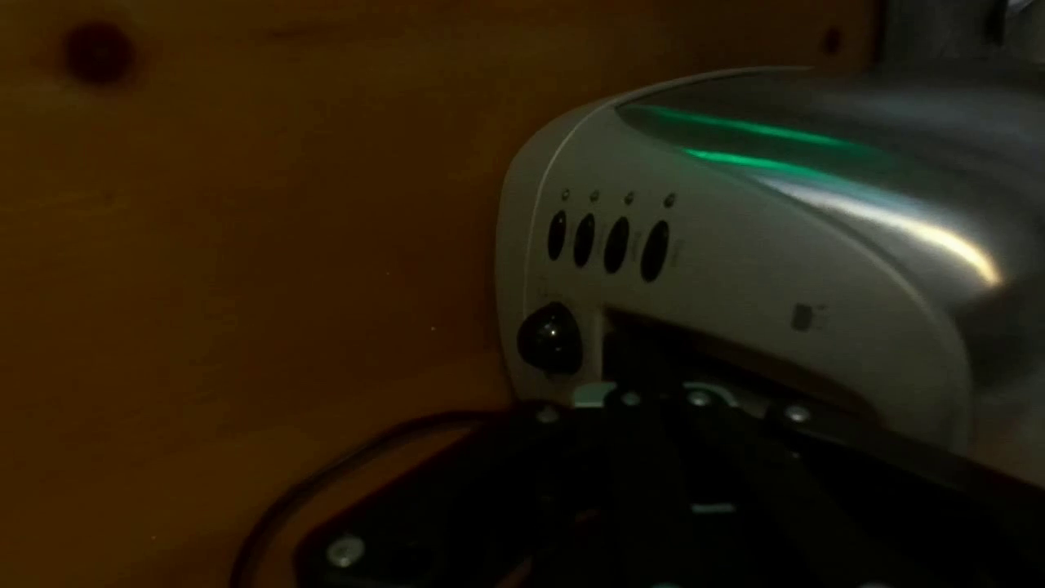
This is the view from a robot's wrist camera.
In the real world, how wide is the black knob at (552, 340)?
Approximately 0.9 inches.

